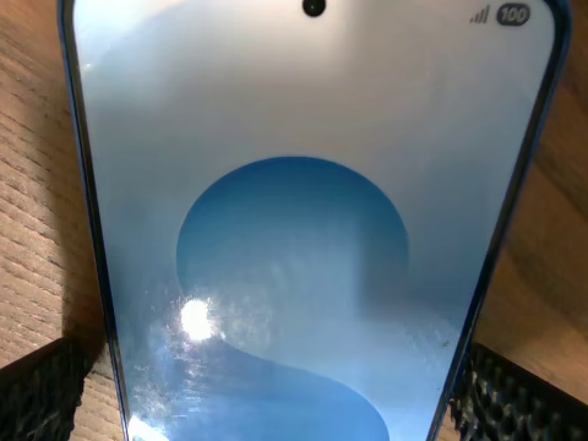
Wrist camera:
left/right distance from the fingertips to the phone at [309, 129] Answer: Should be 0.8 cm right.
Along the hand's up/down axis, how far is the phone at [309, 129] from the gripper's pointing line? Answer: Roughly 5.6 cm up.
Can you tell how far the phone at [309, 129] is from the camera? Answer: The camera is 7.0 cm from the phone at [309, 129].
